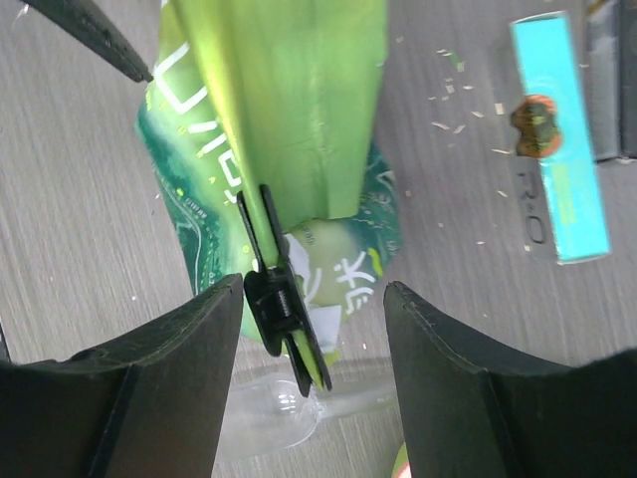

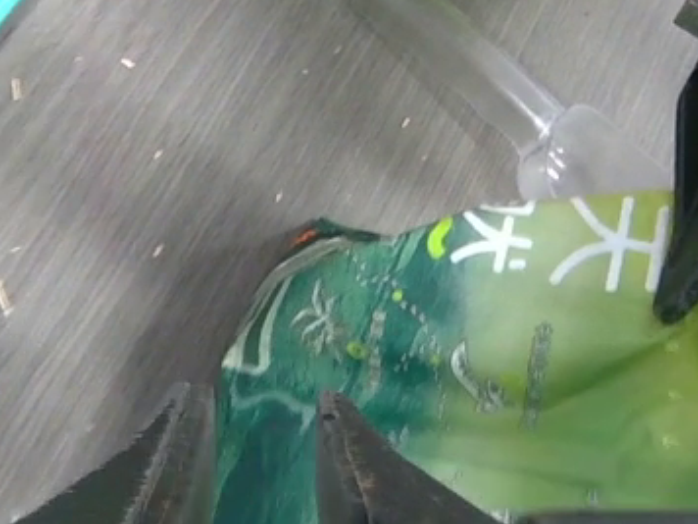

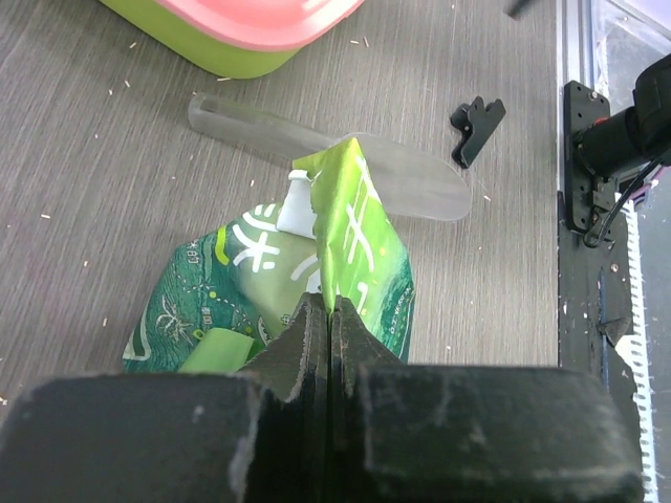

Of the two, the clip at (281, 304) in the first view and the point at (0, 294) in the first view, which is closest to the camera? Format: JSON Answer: {"result": "clip at (281, 304) in the first view"}
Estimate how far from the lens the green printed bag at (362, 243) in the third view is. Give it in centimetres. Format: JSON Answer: {"result_cm": 15.8}
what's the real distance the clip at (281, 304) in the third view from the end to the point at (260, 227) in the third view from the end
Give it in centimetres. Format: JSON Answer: {"result_cm": 3.3}
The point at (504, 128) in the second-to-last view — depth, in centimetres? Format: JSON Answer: {"result_cm": 41.6}
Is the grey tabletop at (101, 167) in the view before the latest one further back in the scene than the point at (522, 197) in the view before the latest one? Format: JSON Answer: {"result": false}
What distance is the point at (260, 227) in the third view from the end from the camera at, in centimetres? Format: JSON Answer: {"result_cm": 15.8}
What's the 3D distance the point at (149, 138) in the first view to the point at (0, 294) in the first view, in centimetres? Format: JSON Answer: {"result_cm": 27.0}
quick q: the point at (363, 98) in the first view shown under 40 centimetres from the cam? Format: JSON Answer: {"result": true}
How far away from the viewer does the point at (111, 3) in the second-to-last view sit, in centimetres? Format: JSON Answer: {"result_cm": 31.5}
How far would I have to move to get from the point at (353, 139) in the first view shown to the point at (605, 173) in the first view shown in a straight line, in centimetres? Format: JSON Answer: {"result_cm": 27.2}
